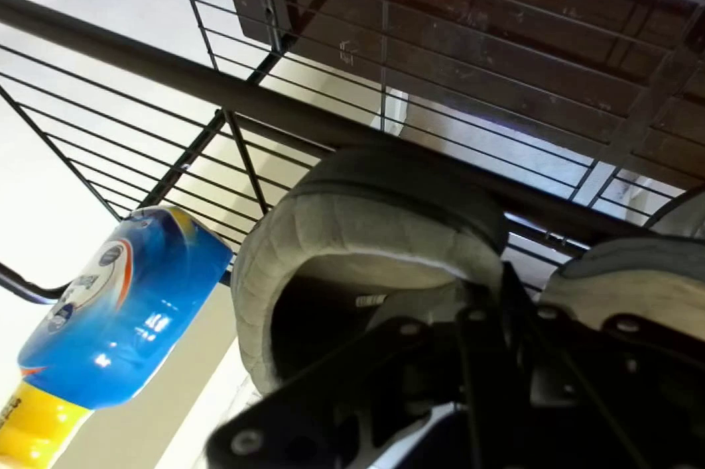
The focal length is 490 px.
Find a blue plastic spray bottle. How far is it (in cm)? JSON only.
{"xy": [125, 310], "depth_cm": 33.1}
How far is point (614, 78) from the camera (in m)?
0.504
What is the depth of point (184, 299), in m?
0.356
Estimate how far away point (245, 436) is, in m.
0.084
